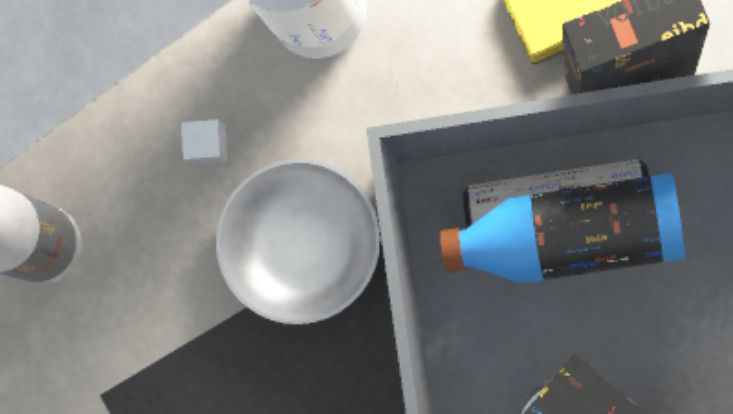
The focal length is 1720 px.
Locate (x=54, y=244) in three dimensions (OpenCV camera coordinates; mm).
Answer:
(-229, 28, 1260)

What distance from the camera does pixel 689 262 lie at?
4.142 feet

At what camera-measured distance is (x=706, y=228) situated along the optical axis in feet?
4.147

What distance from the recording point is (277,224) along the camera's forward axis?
4.279 feet

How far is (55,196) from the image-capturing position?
1334 mm

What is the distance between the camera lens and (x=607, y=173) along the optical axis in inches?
48.49

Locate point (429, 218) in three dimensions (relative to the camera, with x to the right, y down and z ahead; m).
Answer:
(0.047, 0.009, 1.291)

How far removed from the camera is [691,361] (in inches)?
49.34

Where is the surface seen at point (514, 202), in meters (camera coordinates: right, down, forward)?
(0.102, -0.003, 1.189)

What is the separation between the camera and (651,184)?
3.845 feet

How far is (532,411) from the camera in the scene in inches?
44.59

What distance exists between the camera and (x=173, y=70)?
133.4cm
